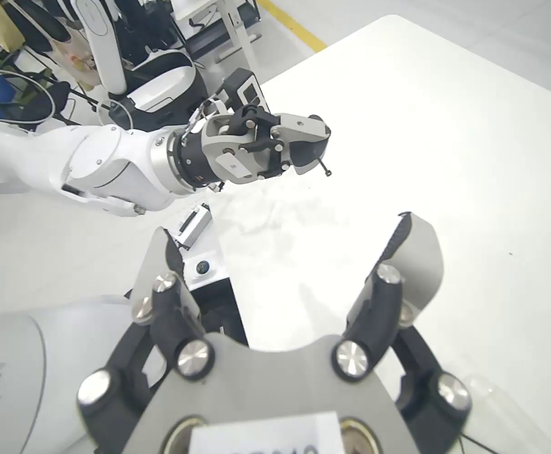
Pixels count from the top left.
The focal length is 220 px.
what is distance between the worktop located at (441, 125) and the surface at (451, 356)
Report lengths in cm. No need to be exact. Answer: 34 centimeters
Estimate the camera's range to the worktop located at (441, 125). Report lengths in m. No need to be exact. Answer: 0.33 meters
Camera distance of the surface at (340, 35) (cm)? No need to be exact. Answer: 146 centimeters
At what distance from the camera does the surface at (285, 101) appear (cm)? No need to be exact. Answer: 46 centimeters
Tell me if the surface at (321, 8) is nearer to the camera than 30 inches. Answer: nope
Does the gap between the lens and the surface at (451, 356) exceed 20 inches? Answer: nope
